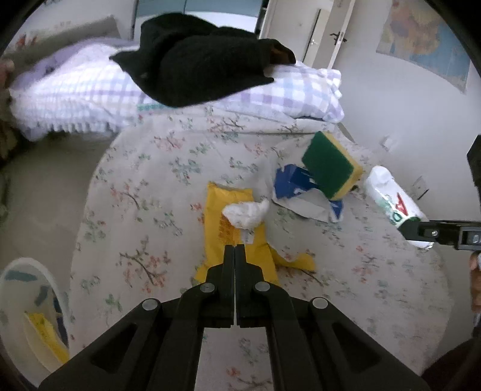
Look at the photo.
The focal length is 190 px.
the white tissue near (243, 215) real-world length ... 0.04 meters
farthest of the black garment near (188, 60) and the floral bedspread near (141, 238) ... the black garment
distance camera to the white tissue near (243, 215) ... 0.16 meters
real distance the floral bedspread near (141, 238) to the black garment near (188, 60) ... 0.32 meters
